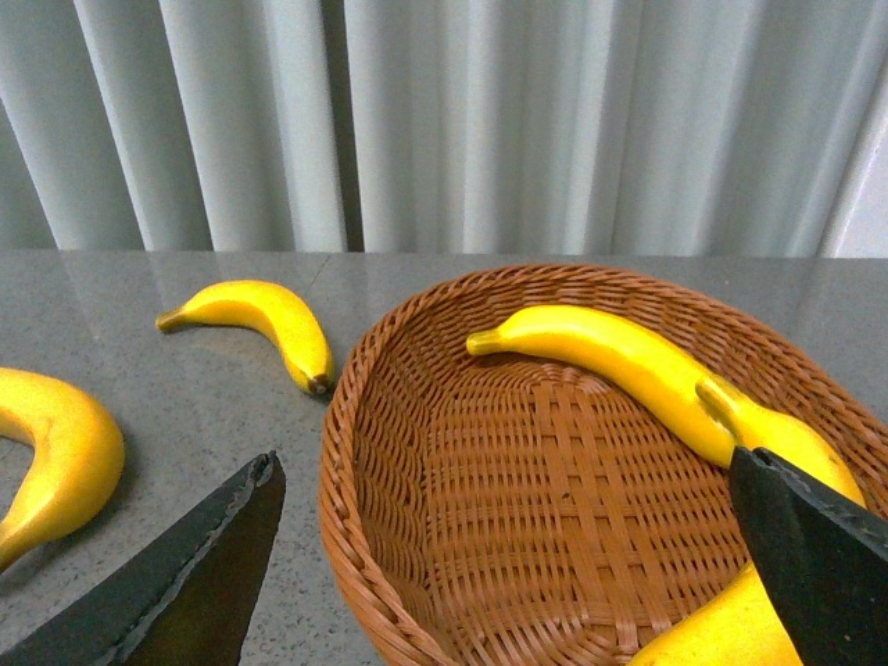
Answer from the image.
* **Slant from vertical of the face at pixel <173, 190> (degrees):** 1
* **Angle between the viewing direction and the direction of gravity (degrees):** 61
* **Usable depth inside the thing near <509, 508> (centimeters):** 5.5
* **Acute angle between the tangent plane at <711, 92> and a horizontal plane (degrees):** 87
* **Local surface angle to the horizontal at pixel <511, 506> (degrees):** 5
